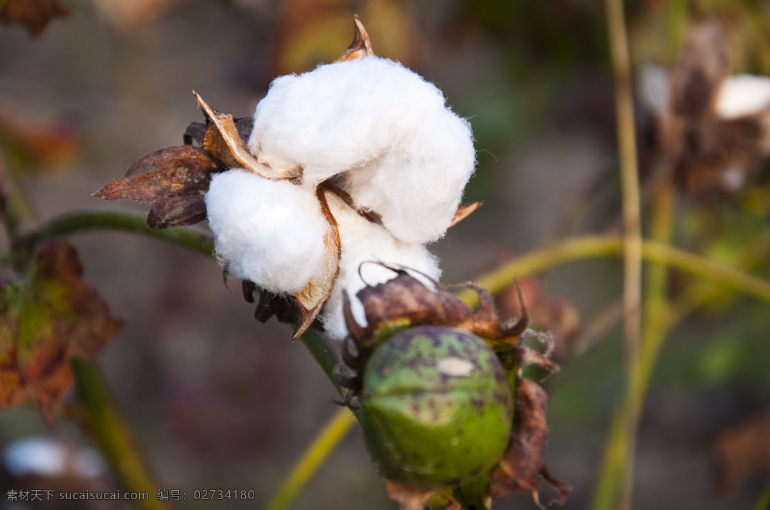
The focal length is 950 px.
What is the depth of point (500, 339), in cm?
23.3
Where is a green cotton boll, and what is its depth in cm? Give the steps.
Location: (436, 408)
Edges: (430, 325), (440, 486)
Size in the image = √((440 − 430)² + (486 − 325)²) = 161 px
Physical size ≈ 3.6 cm
Depth = focal length × physical size ÷ size in the image = 950 × 3.6 ÷ 161 = 21.2 cm
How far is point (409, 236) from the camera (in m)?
0.25
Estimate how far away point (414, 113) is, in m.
0.23
